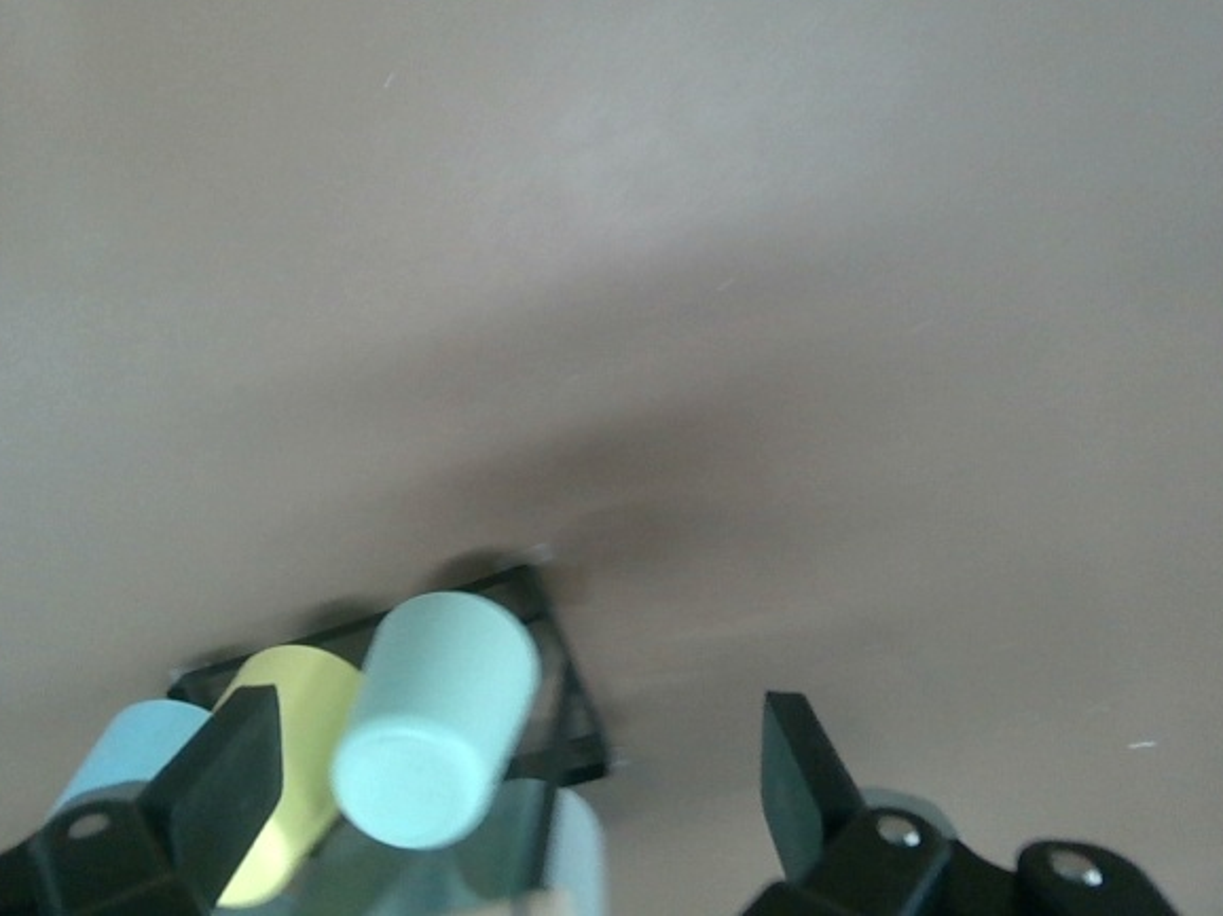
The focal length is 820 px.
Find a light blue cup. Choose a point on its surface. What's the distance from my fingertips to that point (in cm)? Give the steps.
Where the fingertips would meet: pixel (529, 709), depth ≈ 16.4 cm
Light blue cup: pixel (453, 663), depth ≈ 32.6 cm
Forward = object depth − fingertip depth = 32.6 − 16.4 = 16.2 cm
Right of the fingertips ≈ -4.1 cm
Down from the fingertips ≈ 4.1 cm
Total distance = √(forward² + right² + down²) = √(16.2² + (-4.1)² + 4.1²) = 17.2 cm
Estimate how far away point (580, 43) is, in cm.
38.6
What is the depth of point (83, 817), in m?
0.106
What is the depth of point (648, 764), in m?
0.472
